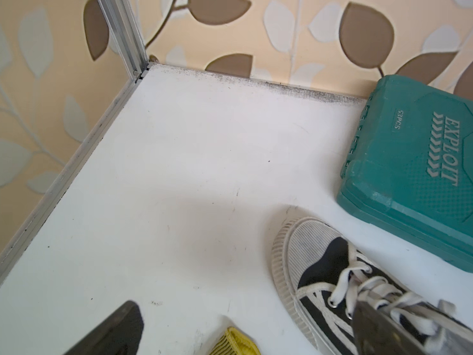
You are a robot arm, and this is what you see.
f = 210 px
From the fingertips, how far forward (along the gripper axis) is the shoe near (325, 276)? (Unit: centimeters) 8.7
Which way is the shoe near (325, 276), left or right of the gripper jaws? right
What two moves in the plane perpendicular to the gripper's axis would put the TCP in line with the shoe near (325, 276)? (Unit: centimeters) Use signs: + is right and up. 7.6, -7.3
